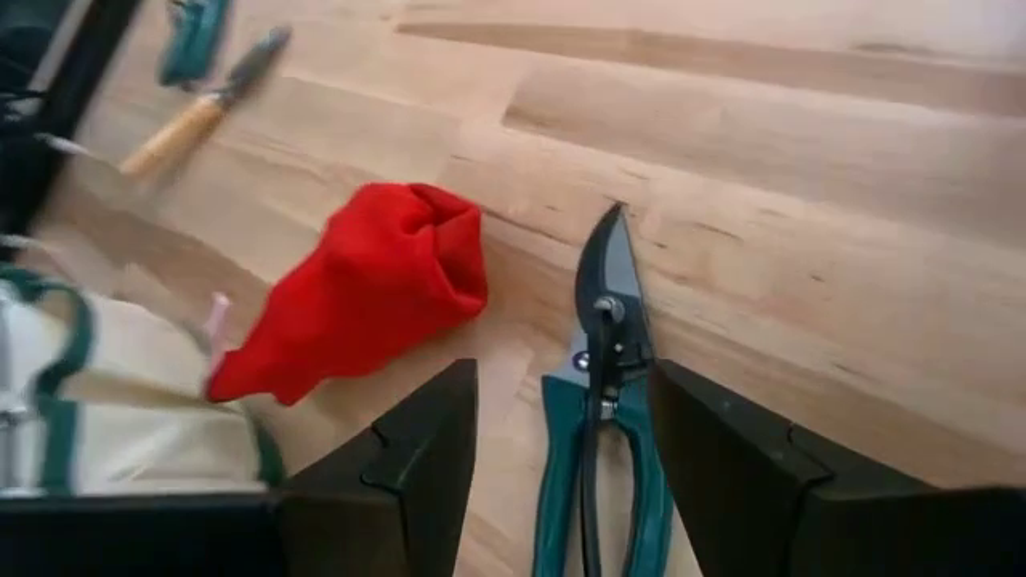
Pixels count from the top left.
Between the red glove and the wooden handle, the one that comes first in depth is the red glove.
The red glove is approximately 6.0 cm in width.
Looking through the camera, the bag located at x=116, y=430 is about 23.3 cm away.
The physical length of the red glove comes to roughly 12.3 cm.
